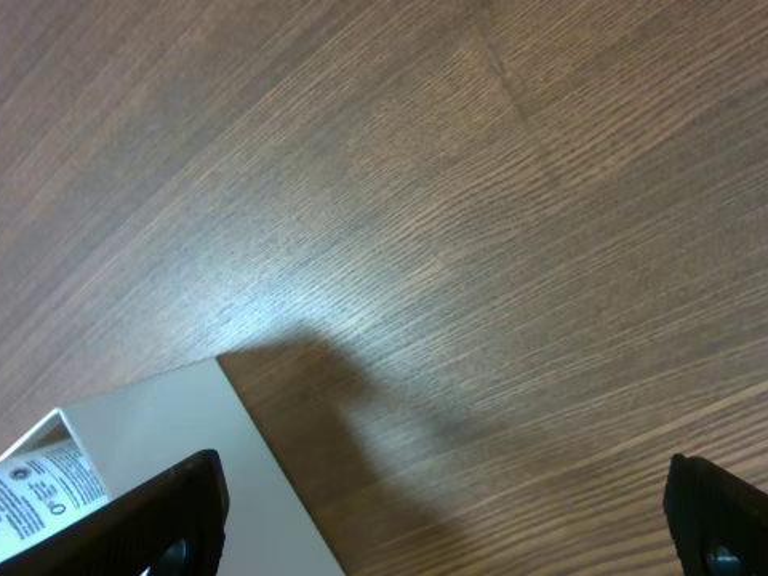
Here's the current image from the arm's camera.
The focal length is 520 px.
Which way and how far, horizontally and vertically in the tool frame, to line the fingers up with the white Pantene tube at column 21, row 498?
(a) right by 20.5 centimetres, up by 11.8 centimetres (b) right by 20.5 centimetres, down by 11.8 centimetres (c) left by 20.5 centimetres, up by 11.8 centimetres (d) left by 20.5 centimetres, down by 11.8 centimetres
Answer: (d) left by 20.5 centimetres, down by 11.8 centimetres
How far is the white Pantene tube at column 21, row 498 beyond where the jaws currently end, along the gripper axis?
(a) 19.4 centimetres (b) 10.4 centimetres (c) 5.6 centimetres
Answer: (b) 10.4 centimetres
